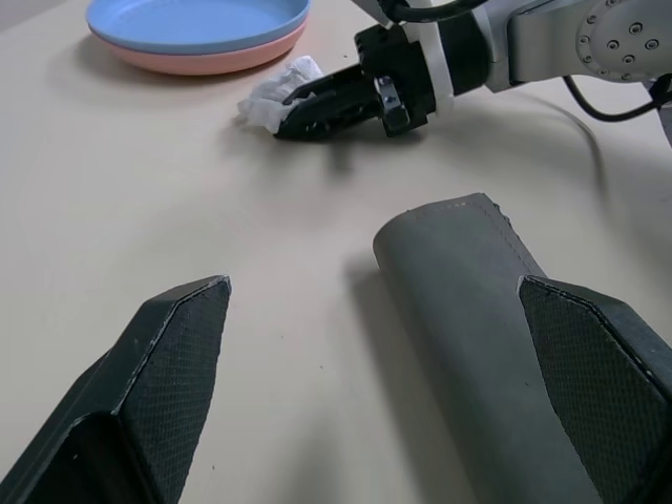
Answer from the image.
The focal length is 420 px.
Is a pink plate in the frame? Yes.
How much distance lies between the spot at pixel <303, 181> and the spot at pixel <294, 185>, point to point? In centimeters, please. 0.7
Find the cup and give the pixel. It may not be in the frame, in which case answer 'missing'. missing
